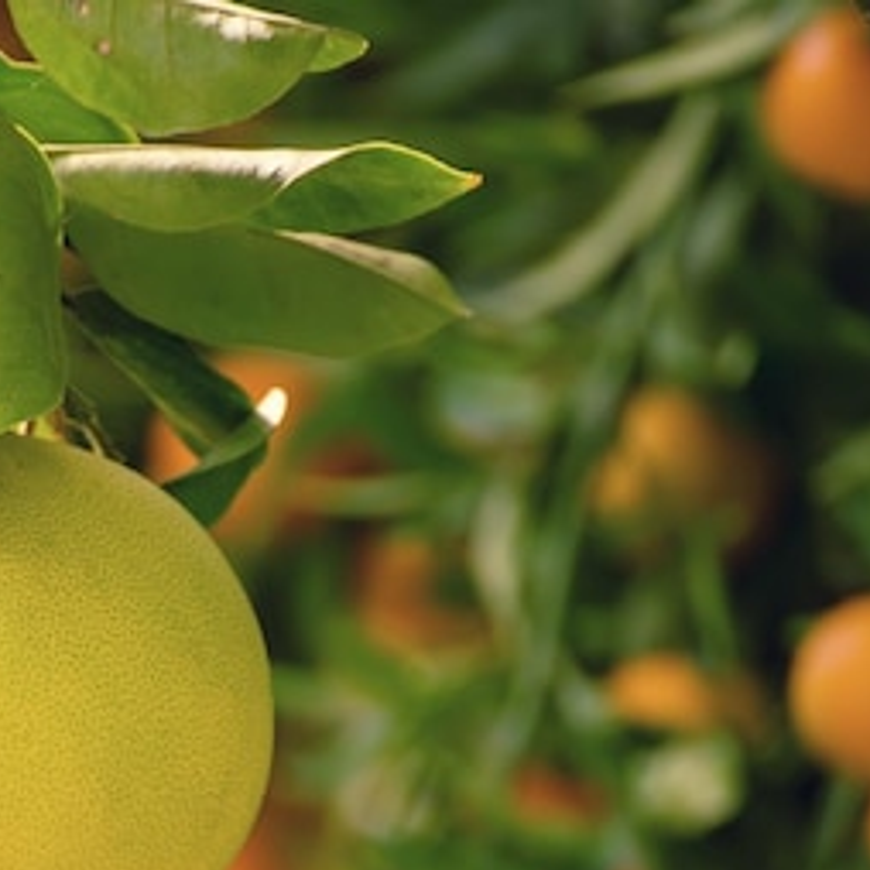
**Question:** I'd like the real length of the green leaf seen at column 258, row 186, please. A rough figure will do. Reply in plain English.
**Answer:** The actual length of the green leaf seen at column 258, row 186 is close to 89 millimeters.

